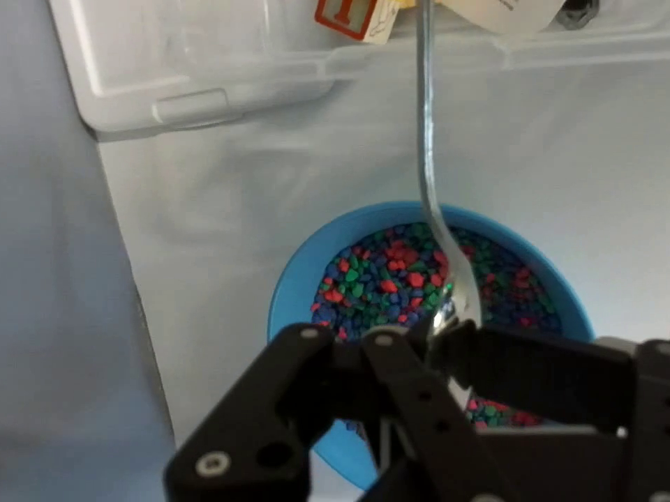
Question: I'd like the distance from the camera to the surface at <156, 327>.
Answer: About 41.1 centimeters.

Question: How far from the bright-blue bowl at <295, 293> is the surface at <650, 478>?
Answer: About 23.0 centimeters.

Question: Depth reading at the surface at <454, 21>?
Answer: About 27.3 centimeters.

Question: Depth reading at the bright-blue bowl at <295, 293>?
Answer: About 29.0 centimeters.

Question: Say whether the surface at <248, 77> sits closer to the lens than the surface at <650, 478> does. True or false?
Answer: False.

